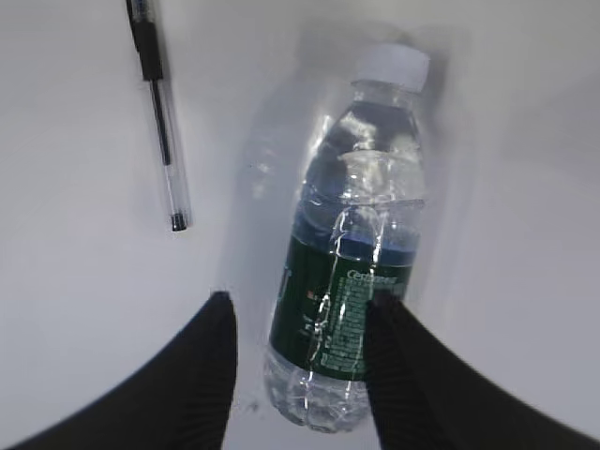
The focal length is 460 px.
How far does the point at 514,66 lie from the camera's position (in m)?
0.233

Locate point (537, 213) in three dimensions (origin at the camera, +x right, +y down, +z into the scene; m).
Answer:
(0.122, 0.003, 0.241)

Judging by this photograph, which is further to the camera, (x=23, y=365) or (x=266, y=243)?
(x=23, y=365)

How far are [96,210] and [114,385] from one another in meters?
0.108

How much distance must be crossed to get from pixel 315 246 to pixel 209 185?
8.6 centimetres

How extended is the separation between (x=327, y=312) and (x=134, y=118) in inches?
6.01

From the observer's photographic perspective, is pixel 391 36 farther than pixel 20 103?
No

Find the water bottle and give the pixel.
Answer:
[352, 272]

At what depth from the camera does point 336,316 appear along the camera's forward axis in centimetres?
19.9

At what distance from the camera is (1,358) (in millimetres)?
290

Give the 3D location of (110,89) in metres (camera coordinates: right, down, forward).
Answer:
(-0.106, -0.065, 0.257)

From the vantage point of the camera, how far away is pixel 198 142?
256 millimetres

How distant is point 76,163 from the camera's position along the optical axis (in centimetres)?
26.5

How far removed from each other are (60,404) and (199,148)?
0.185 meters

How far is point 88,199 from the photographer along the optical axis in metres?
0.268

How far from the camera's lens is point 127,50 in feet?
0.829

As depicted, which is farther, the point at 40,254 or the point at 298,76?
the point at 40,254

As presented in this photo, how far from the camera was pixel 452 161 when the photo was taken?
0.795 ft
